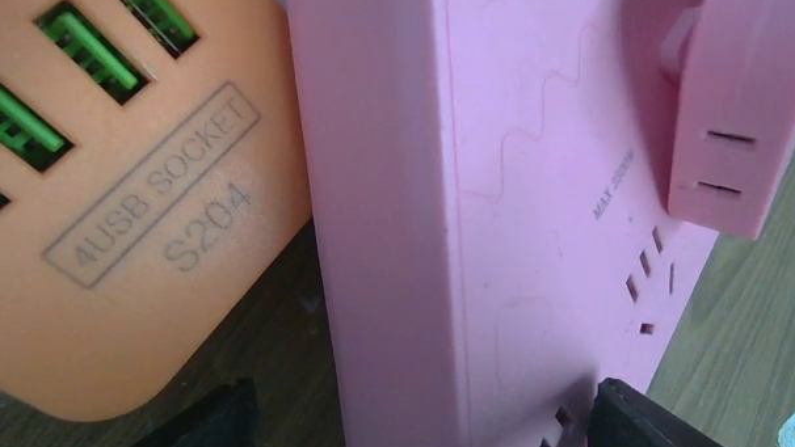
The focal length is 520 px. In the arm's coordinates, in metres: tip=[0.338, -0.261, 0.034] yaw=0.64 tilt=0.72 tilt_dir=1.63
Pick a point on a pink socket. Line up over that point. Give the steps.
Pink socket: at (433, 173)
Going straight down, the gripper lands at: (421, 415)
Error right in the picture ≈ -0.016 m, after correcting for the viewing angle (in raw pixels, the point is right of the landing spot)
Error up in the picture ≈ 0.036 m
Picture right, in the arm's axes = (cos(yaw), sin(yaw)) = (cos(0.64), sin(0.64)) = (0.802, 0.597)
Picture up, in the arm's axes = (-sin(yaw), cos(yaw)) = (-0.597, 0.802)
Move = error right × picture right + error up × picture up = -0.016 × (0.802, 0.597) + 0.036 × (-0.597, 0.802) = (-0.034, 0.019) m
Target = tip + move = (0.338, -0.261) + (-0.034, 0.019) = (0.304, -0.242) m
Distance to move = √((-0.034)² + 0.019²) = 0.039 m
Lined up to begin with (within 0.02 m)? 0.039 ≥ 0.02, so no
